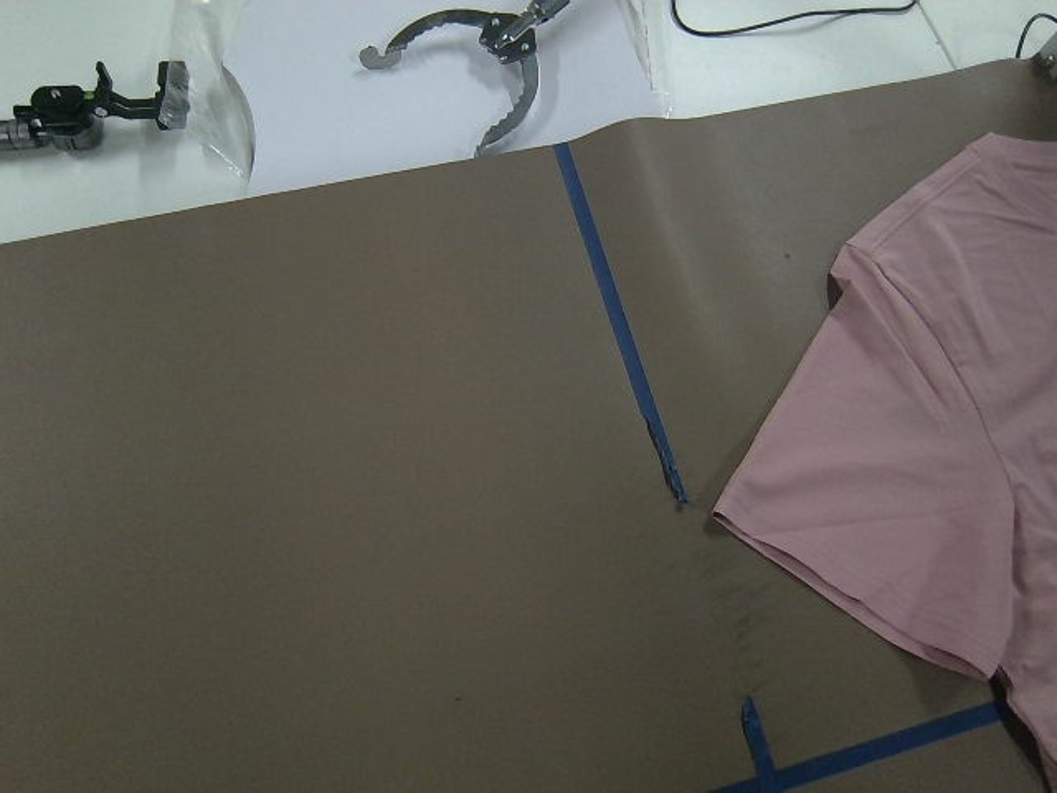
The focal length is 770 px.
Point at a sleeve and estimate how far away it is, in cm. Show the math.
Pixel: (871, 486)
Opposite edges: (779, 399), (1011, 513)
Apparent size = √((1011 − 779)² + (513 − 399)²) = 258 px
Physical size ≈ 14.7 cm
Distance = focal length × physical size ÷ apparent size = 770 × 14.7 ÷ 258 = 43.9 cm
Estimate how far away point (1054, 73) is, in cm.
55.2
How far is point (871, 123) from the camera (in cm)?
53.7
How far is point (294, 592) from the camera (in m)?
0.409
